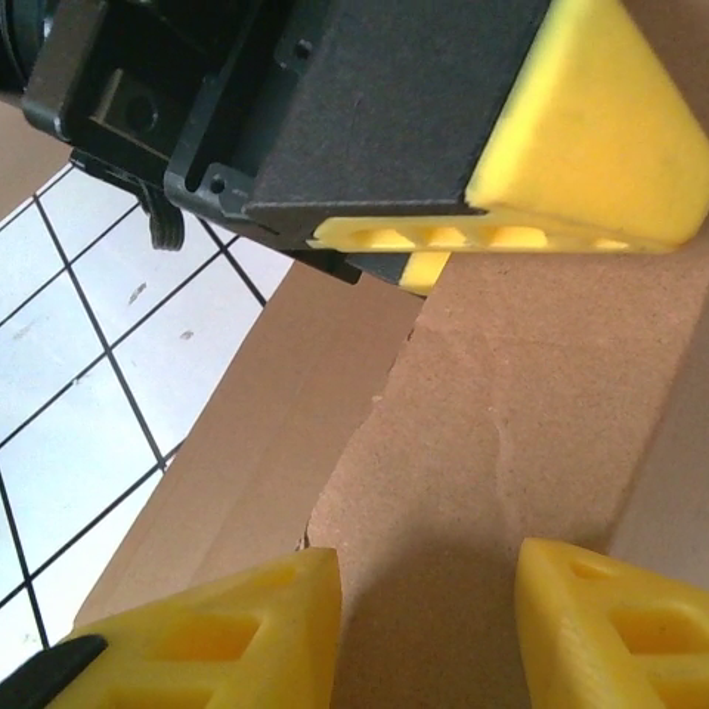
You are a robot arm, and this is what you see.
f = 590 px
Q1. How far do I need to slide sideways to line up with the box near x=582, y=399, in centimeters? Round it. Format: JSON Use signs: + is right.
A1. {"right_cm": 3}

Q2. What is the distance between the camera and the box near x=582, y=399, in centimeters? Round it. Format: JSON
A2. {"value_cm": 10}

